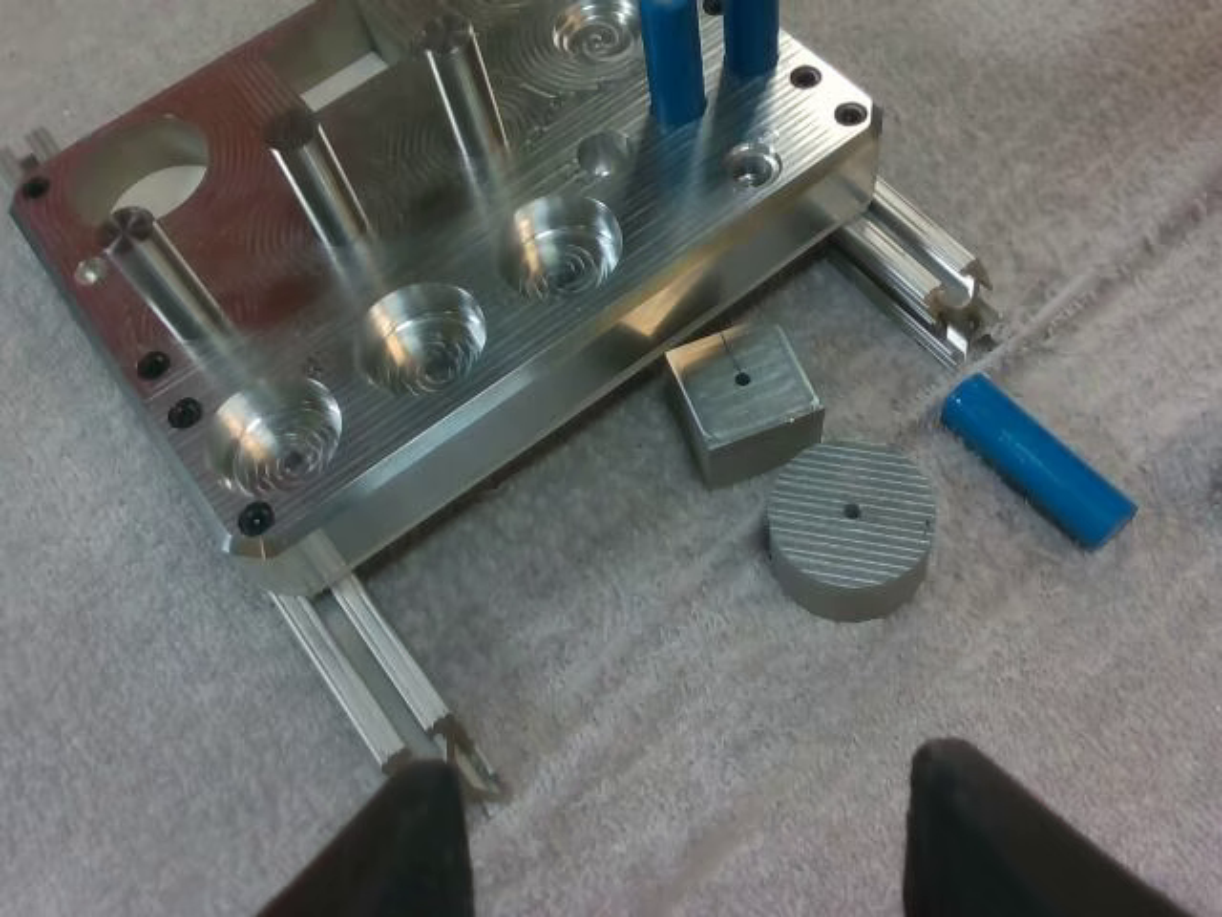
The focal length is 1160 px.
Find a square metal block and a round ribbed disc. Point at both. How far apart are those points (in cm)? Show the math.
Square metal block: at (749, 402), depth ~ 36.3 cm
Round ribbed disc: at (850, 507), depth ~ 34.4 cm
Gap across the image ~ 4.3 cm
Depth gap = 36.3 - 34.4 = 1.9 cm
Straight-line distance = sqrt(gap across the image**2 + depth gap**2) = sqrt(4.3**2 + 1.9**2) = 4.7 cm
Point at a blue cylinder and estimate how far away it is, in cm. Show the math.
Location: (1024, 453)
Edge pixels: (952, 393), (1117, 532)
Apparent size = sqrt((1117 - 952)**2 + (532 - 393)**2) = 216 px
Physical size ~ 6.5 cm
Distance from the camera = focal length * physical size / apparent size = 1160 * 6.5 / 216 = 34.9 cm
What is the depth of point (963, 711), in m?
0.341
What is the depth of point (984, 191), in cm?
42.5
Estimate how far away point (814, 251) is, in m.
0.420
